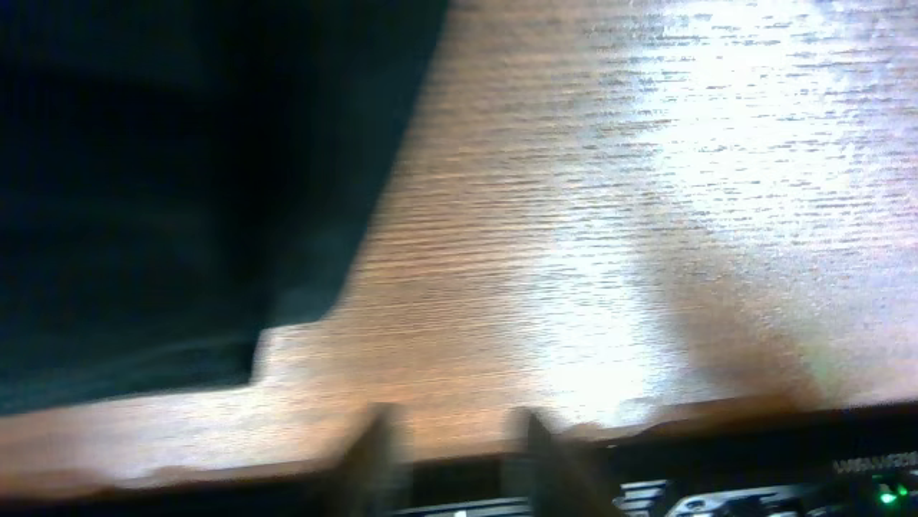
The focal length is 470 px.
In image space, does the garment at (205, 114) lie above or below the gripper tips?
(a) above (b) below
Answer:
(a) above
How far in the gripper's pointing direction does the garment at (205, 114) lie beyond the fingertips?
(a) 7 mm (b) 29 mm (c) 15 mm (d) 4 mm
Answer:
(b) 29 mm
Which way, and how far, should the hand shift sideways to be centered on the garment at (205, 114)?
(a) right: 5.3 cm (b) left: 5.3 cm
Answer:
(b) left: 5.3 cm
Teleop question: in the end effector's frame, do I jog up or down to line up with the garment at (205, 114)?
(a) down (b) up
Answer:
(b) up
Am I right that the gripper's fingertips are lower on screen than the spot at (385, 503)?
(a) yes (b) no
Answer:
(b) no
